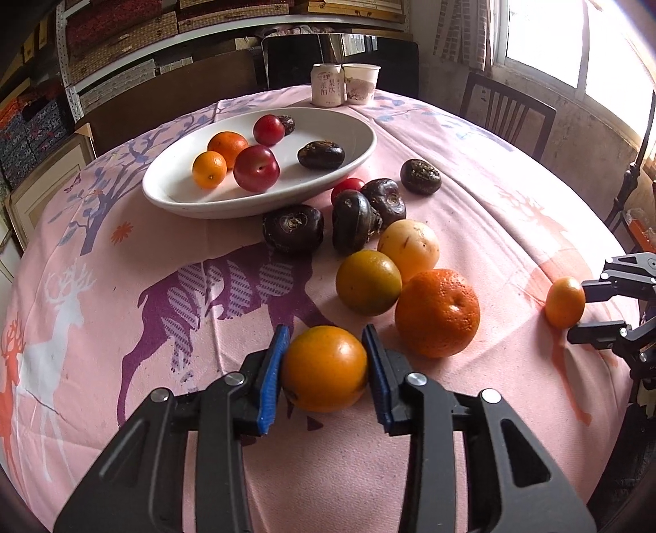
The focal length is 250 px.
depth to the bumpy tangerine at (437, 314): 10.6 cm
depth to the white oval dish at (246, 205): 16.0 cm
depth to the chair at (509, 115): 57.6 cm
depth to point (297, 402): 9.0 cm
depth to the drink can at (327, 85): 37.8 cm
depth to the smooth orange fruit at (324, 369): 8.8 cm
